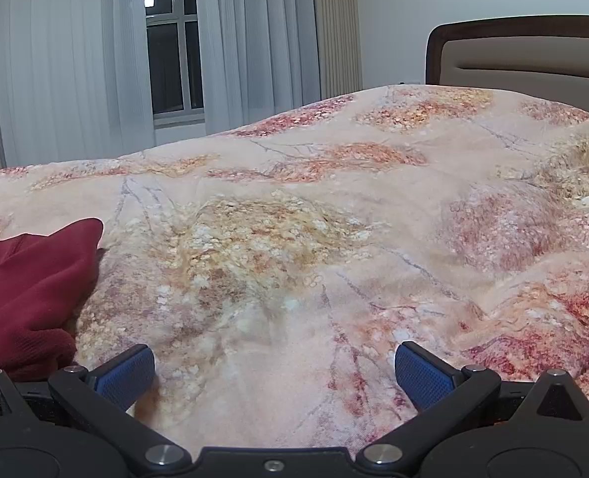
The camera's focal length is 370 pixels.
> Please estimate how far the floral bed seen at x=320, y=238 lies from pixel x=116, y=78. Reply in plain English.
roughly 2.4 metres
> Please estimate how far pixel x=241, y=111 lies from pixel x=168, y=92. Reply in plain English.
roughly 0.9 metres
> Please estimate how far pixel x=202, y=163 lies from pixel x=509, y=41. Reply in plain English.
roughly 1.4 metres
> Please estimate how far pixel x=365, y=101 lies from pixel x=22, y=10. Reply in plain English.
roughly 2.5 metres
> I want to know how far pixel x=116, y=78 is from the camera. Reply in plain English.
Pixel x=116, y=78 sits about 2.1 metres away.
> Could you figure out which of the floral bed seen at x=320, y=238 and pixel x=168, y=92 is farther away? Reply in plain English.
That would be pixel x=168, y=92.
